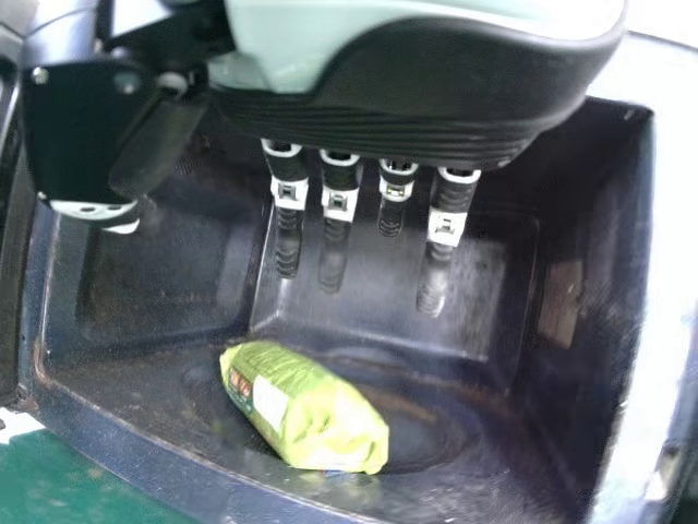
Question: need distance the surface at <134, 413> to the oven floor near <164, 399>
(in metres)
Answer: 0.031 metres.

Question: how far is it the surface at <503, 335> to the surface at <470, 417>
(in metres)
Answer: 0.133 metres.

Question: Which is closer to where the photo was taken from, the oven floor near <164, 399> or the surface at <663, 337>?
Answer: The surface at <663, 337>.

